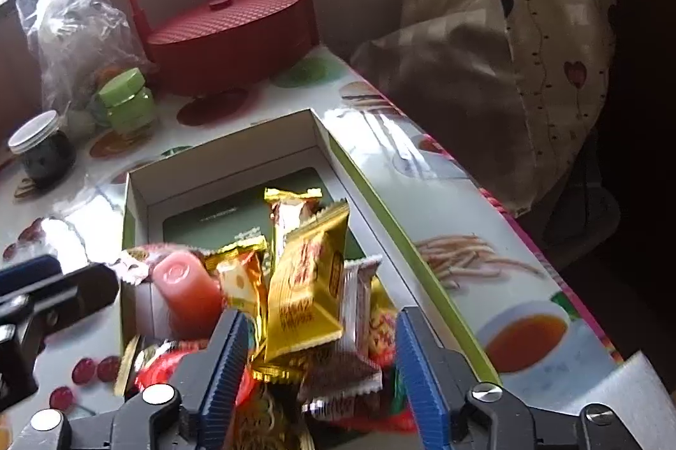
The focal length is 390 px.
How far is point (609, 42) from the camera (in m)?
0.422
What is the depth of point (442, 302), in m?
0.160
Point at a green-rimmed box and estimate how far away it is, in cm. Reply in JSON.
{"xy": [200, 195], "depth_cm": 28.7}
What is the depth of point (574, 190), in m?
0.571
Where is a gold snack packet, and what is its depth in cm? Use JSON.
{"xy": [307, 273], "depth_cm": 15.5}
